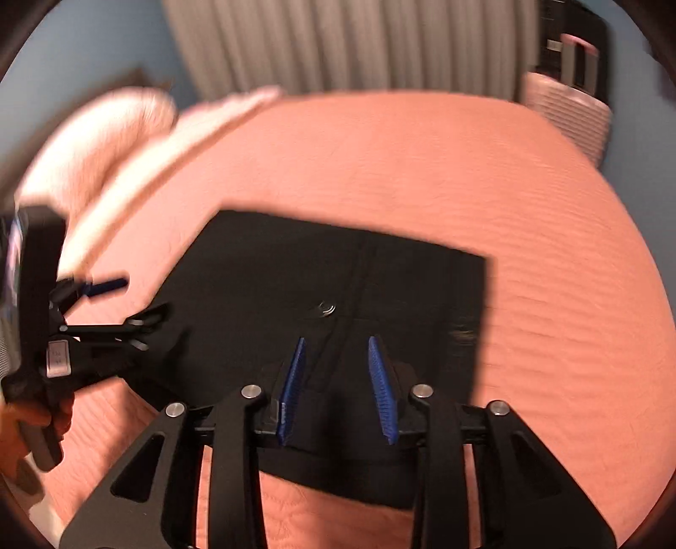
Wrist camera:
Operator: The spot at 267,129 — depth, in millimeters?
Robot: Around 688 millimeters.
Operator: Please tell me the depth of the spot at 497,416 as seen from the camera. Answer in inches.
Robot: Around 2.4 inches.
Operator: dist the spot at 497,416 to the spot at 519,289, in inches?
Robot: Around 8.7 inches.
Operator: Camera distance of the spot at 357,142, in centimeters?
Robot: Around 49.2 centimeters.
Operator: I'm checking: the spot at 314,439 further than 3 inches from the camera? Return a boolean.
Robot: True
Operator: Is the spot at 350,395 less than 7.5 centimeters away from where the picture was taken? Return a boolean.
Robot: False
